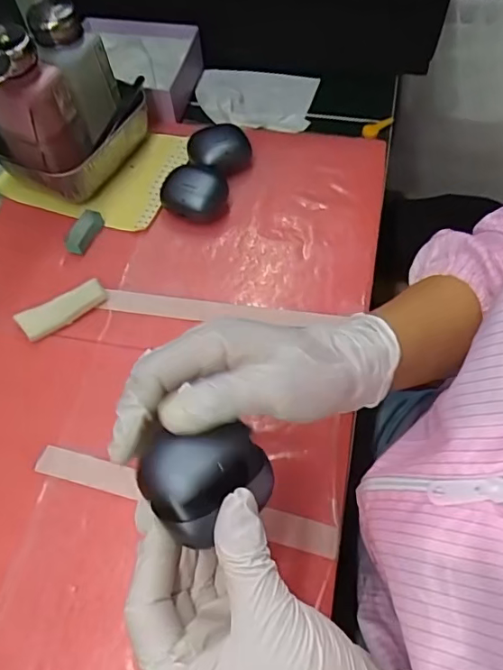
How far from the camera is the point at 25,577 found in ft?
1.029

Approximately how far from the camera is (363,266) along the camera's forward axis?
42.3 cm

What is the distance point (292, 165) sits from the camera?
490 mm

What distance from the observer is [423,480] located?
0.235 m

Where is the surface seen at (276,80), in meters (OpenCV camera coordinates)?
(0.027, -0.276, 0.564)

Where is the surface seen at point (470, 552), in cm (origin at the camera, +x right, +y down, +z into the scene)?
(9.2, 9.1, 21.0)

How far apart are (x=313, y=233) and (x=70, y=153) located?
21.9 cm

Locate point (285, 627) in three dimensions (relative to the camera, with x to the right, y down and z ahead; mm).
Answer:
(13, 113, 193)

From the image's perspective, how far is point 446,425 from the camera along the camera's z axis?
25.9 centimetres

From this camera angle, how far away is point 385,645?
1.118 feet

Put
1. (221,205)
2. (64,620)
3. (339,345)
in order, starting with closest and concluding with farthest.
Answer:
(339,345), (64,620), (221,205)

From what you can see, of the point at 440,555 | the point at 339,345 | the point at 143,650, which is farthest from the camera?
the point at 339,345

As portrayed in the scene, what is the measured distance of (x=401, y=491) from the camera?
0.243m

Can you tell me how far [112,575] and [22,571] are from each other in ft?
0.186

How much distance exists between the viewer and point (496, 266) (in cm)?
30.6

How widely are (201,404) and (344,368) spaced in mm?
76

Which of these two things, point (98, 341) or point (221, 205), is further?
point (221, 205)

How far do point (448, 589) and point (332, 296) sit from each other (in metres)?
0.250

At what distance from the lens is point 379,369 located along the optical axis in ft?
0.884

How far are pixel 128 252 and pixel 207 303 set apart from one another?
0.087 metres

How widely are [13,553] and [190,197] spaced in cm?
29.8

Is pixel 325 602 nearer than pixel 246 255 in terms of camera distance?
Yes

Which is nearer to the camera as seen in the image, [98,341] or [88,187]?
[98,341]
